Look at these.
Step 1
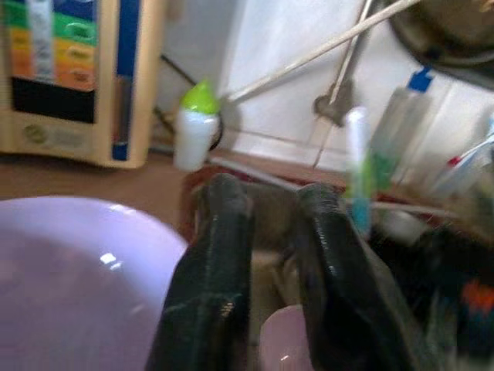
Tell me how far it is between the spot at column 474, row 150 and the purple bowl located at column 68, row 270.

59.1 cm

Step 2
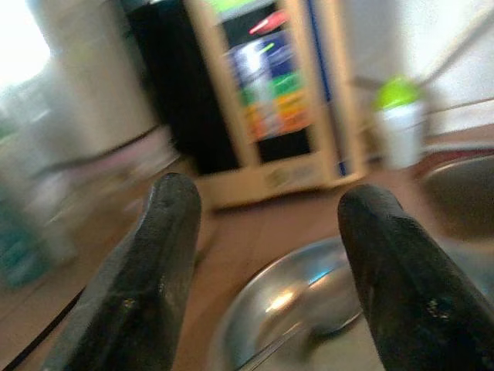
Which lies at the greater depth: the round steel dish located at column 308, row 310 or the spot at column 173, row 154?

The spot at column 173, row 154

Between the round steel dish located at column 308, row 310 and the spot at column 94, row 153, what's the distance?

21.0 cm

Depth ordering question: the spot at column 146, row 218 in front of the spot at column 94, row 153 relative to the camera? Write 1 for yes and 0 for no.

1

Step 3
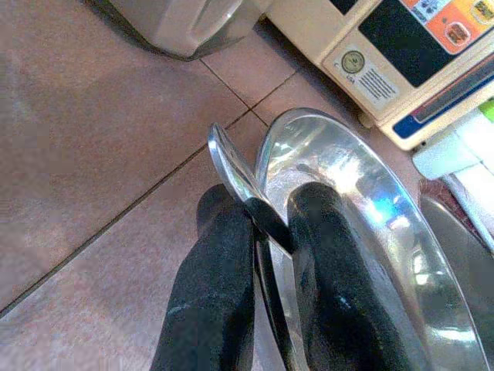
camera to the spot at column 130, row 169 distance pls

14.4 cm

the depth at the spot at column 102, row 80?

16.0 cm

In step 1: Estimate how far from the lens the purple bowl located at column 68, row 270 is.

19.8 cm

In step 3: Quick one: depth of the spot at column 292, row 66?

29.1 cm

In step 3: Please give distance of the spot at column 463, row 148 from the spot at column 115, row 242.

34.6 cm

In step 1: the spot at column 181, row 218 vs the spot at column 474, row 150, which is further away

The spot at column 474, row 150

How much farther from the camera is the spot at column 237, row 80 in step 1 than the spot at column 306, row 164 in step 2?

11.0 cm

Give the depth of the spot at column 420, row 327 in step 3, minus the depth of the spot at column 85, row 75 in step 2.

-5.8 cm

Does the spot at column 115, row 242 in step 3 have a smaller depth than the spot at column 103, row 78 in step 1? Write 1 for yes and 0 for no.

1

